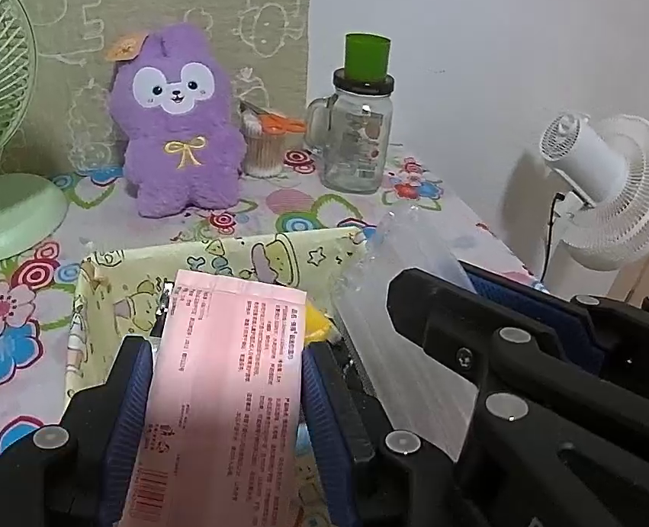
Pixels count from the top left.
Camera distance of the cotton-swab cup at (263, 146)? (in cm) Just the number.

55.9

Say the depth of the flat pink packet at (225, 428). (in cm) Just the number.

10.9

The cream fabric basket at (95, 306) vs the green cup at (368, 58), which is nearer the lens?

cream fabric basket

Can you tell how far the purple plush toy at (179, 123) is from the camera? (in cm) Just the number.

46.3

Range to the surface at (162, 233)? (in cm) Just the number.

47.2

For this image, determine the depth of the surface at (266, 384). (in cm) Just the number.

11.8

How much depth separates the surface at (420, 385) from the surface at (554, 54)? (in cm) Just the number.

61.0

